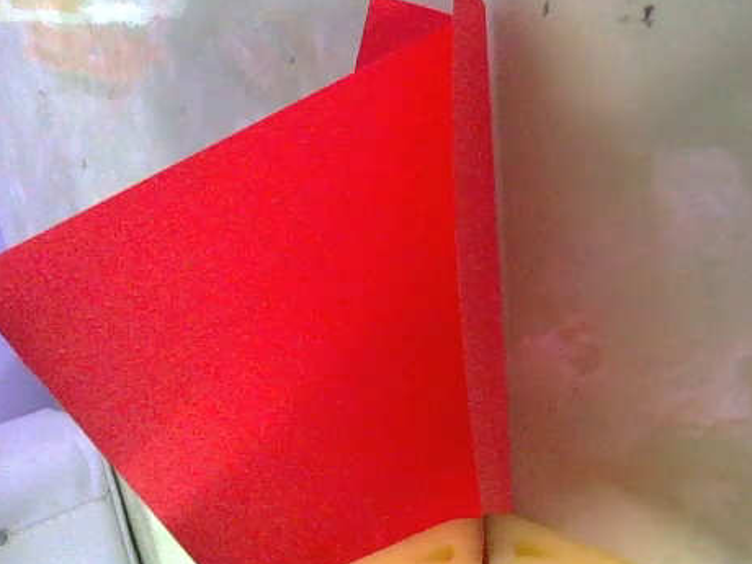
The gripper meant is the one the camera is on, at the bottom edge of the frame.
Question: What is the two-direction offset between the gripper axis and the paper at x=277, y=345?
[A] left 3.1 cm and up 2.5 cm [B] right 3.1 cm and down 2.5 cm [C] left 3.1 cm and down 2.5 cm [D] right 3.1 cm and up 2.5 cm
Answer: A

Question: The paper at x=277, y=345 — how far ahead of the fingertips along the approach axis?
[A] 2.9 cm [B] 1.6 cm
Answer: B

